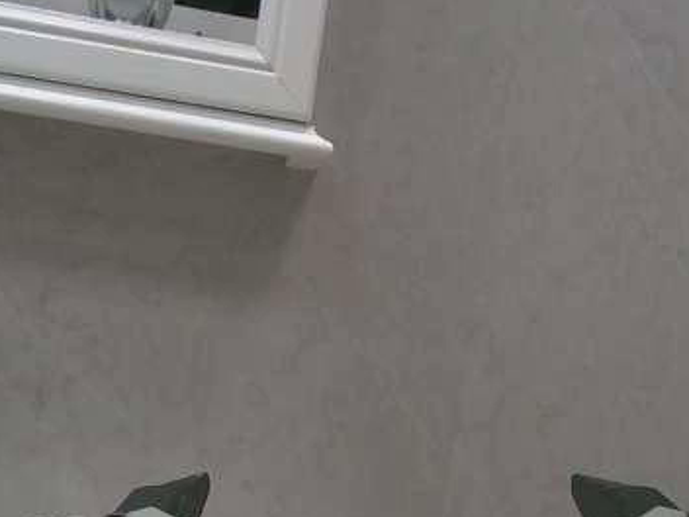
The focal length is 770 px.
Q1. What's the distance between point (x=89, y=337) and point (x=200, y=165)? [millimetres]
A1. 183 millimetres.

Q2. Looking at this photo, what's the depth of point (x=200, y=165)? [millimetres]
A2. 687 millimetres.

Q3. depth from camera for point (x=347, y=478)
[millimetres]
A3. 712 millimetres.

